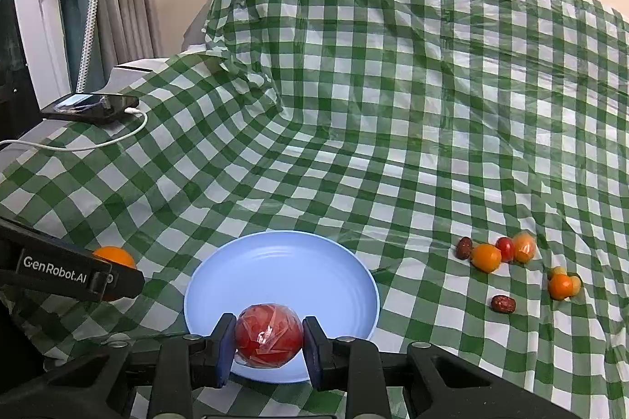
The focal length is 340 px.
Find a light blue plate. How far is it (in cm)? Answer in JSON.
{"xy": [304, 272], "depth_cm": 39.2}
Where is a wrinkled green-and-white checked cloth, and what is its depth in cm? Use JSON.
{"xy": [393, 101], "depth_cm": 59.0}
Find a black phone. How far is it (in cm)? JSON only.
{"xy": [89, 108], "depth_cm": 41.2}
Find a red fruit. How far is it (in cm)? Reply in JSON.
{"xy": [269, 332], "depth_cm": 13.1}
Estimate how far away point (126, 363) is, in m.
0.080
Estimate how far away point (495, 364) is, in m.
0.281
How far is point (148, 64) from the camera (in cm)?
52.9
